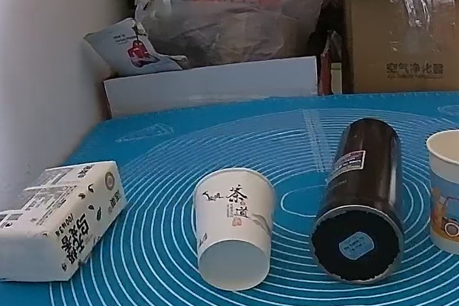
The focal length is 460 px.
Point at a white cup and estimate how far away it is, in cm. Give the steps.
Pixel: (232, 199)
Edge pixels: (234, 168), (234, 291)
Apparent span = 291 - 168 = 123 px
True span ≈ 9.5 cm
Depth = focal length × true span / apparent span = 460 × 9.5 / 123 = 35.5 cm
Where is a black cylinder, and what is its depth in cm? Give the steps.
Pixel: (358, 232)
Edge pixels: (325, 191), (399, 209)
Apparent span = √((399 - 325)² + (209 - 191)²) = 76 px
True span ≈ 5.5 cm
Depth = focal length × true span / apparent span = 460 × 5.5 / 76 = 33.3 cm
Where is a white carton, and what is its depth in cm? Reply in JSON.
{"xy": [48, 232], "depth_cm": 32.7}
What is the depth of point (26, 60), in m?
0.493
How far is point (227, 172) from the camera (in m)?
0.358
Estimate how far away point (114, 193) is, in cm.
42.8
